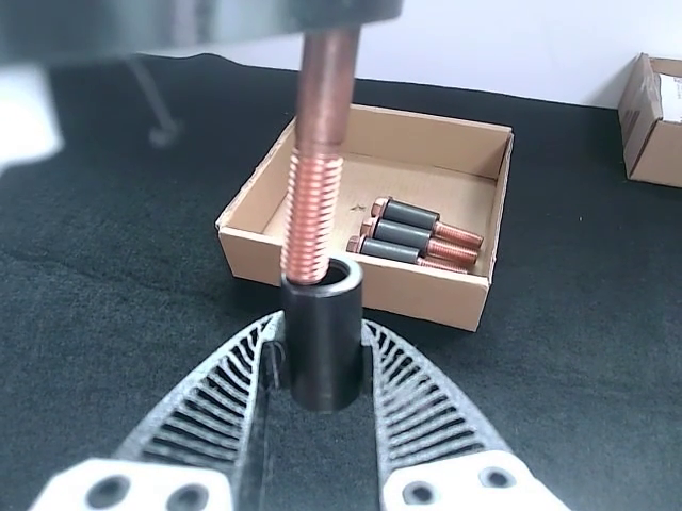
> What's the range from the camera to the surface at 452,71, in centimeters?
42.4 centimeters from the camera.
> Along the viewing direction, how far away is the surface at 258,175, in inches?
I'd say 11.8 inches.
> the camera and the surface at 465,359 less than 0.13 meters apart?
no
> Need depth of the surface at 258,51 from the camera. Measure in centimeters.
That's 46.9 centimeters.
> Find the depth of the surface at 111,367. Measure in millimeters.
I'd say 255 millimeters.
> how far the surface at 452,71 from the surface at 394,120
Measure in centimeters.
My estimate is 12.5 centimeters.
